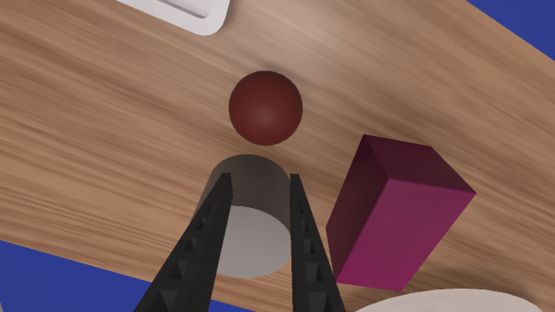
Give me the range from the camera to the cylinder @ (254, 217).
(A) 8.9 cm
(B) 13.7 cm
B
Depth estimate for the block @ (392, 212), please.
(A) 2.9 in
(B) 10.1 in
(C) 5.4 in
C
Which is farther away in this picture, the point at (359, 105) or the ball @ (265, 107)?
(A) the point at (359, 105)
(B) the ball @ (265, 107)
A
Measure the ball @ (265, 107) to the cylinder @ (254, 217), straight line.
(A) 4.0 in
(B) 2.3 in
B
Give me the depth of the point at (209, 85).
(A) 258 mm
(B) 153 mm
B
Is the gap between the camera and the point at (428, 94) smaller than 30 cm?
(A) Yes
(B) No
A
